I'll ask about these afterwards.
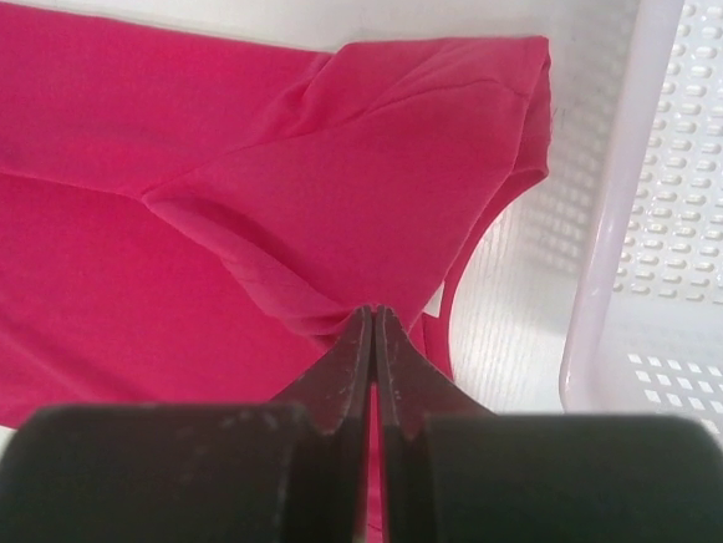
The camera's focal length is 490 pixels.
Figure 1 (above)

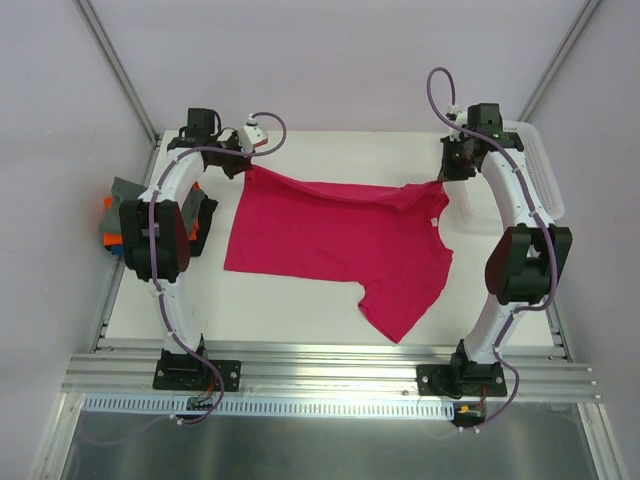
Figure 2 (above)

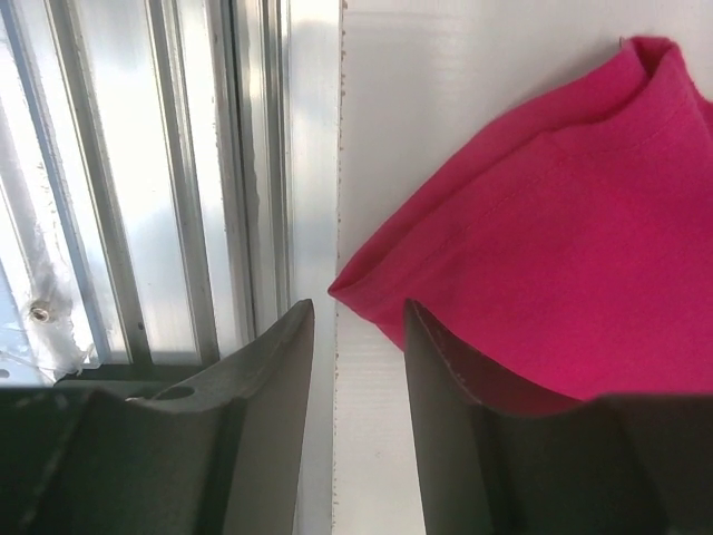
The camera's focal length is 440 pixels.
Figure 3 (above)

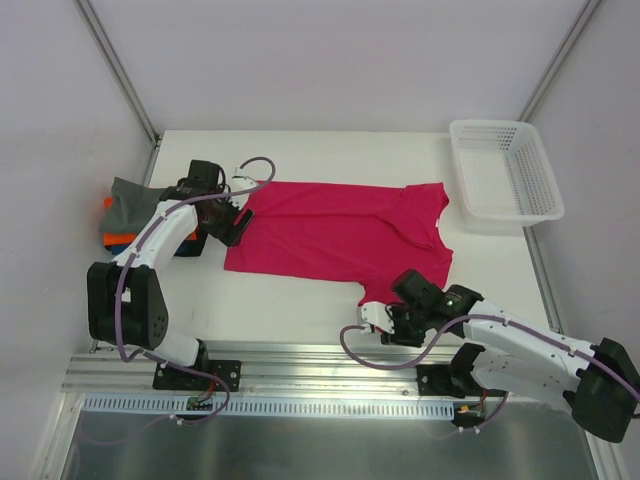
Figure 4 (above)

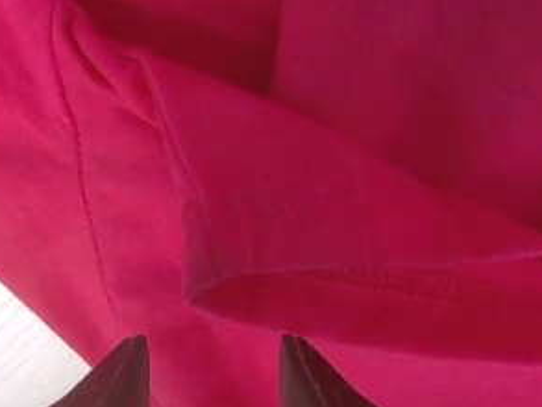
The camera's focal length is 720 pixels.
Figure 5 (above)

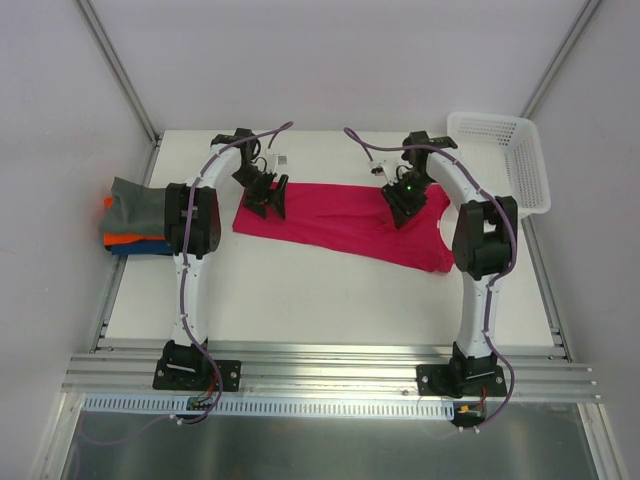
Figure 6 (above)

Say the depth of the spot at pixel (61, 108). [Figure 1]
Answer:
12.6 inches.
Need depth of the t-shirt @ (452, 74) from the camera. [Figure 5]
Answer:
6.2 inches.
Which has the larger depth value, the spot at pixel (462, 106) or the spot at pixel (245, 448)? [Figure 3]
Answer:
The spot at pixel (462, 106).
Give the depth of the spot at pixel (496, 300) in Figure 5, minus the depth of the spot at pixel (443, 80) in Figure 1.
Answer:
-3.7 inches.
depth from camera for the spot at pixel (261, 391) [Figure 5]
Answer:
8.3 inches.
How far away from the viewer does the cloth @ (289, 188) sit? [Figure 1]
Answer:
11.7 inches.
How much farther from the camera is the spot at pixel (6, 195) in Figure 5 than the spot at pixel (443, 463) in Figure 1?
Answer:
6.5 inches.
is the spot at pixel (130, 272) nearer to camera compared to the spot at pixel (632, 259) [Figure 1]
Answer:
Nope.
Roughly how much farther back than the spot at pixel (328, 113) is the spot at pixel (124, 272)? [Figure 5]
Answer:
1.3 inches.
